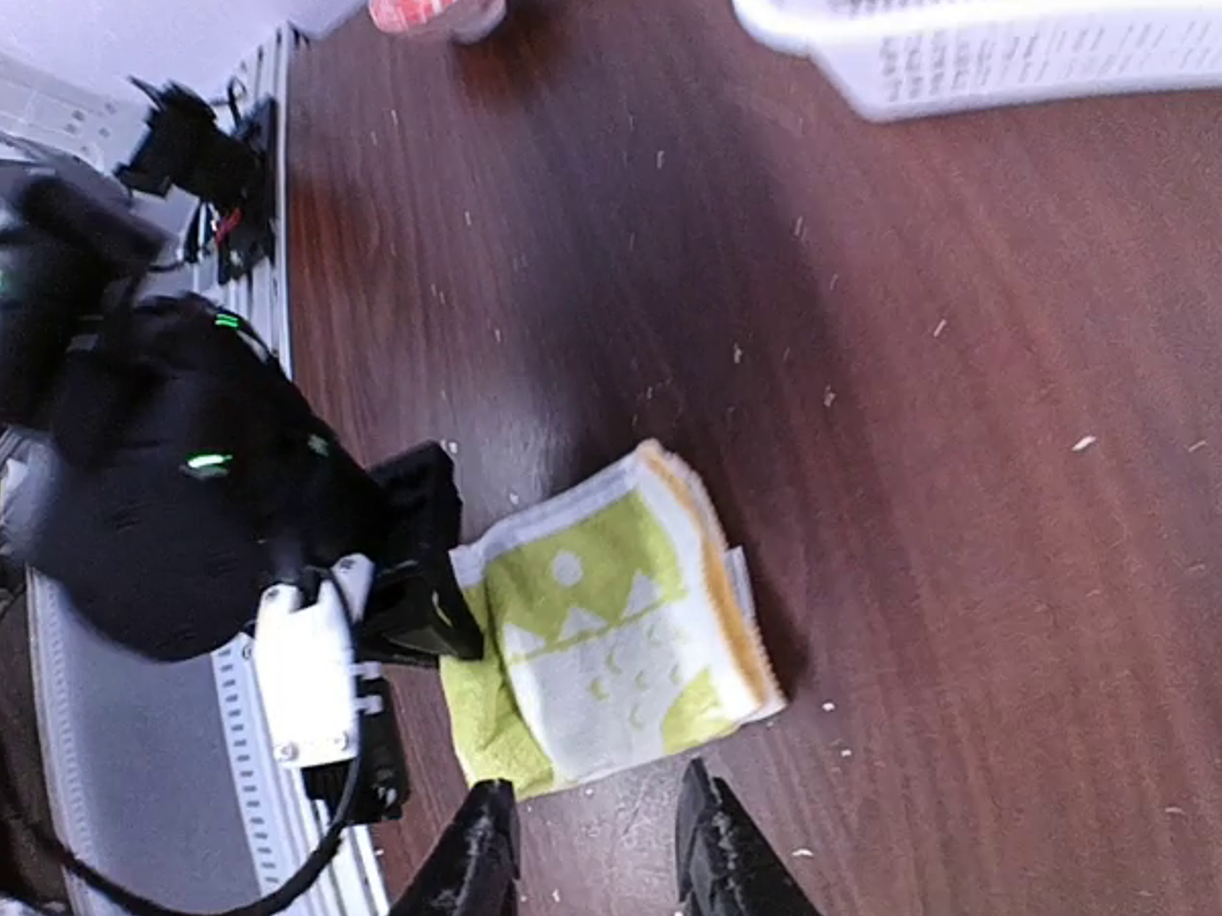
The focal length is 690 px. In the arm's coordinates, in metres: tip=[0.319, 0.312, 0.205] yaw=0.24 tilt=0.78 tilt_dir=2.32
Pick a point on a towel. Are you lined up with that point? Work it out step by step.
Towel: at (625, 659)
Where the gripper would land, going straight down: (808, 675)
Offset right in the image ≈ -0.078 m
Offset up in the image ≈ 0.010 m
Image right, in the arm's axes = (cos(yaw), sin(yaw)) = (cos(0.24), sin(0.24)) = (0.971, 0.238)
Image up, in the arm's axes = (-sin(yaw), cos(yaw)) = (-0.238, 0.971)
Move = offset right × image right + offset up × image up = -0.078 × (0.971, 0.238) + 0.010 × (-0.238, 0.971) = (-0.078, -0.009) m
Goal = tip + move = (0.319, 0.312) + (-0.078, -0.009) = (0.241, 0.303) m
Distance to move = √((-0.078)² + (-0.009)²) = 0.079 m
Lined up (within 0.02 m)? 0.079 ≥ 0.02, so no
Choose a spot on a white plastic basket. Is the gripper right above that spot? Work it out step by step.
White plastic basket: at (919, 35)
Where the gripper would land, going straight down: (808, 675)
Offset right in the image ≈ 0.084 m
Offset up in the image ≈ 0.215 m
Image right, in the arm's axes = (cos(yaw), sin(yaw)) = (cos(0.24), sin(0.24)) = (0.971, 0.238)
Image up, in the arm's axes = (-sin(yaw), cos(yaw)) = (-0.238, 0.971)
Move = offset right × image right + offset up × image up = 0.084 × (0.971, 0.238) + 0.215 × (-0.238, 0.971) = (0.030, 0.229) m
Goal = tip + move = (0.319, 0.312) + (0.030, 0.229) = (0.349, 0.541) m
Distance to move = √(0.030² + 0.229²) = 0.231 m
Lined up (within 0.02 m)? 0.231 ≥ 0.02, so no
